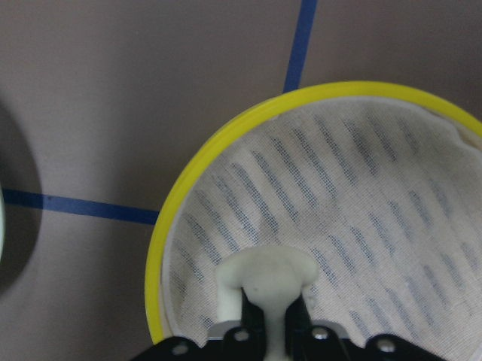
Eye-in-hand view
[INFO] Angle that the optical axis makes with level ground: 80 degrees
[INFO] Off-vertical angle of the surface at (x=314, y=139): 79 degrees
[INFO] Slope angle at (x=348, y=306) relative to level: 11 degrees
